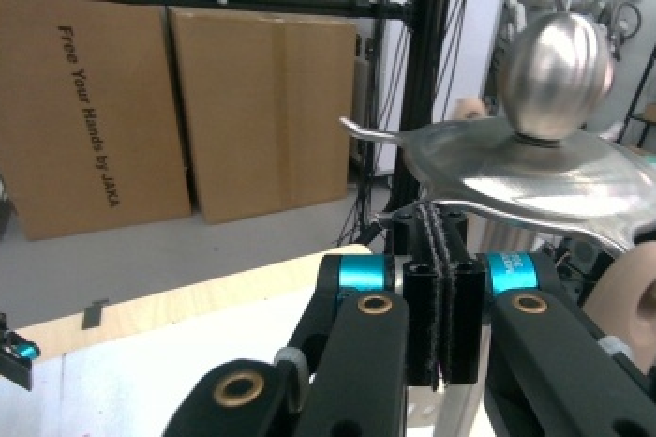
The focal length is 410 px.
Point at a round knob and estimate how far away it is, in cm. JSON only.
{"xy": [557, 72], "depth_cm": 11.4}
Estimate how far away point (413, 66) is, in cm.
128.3
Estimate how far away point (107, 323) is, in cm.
56.5
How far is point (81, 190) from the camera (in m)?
1.634
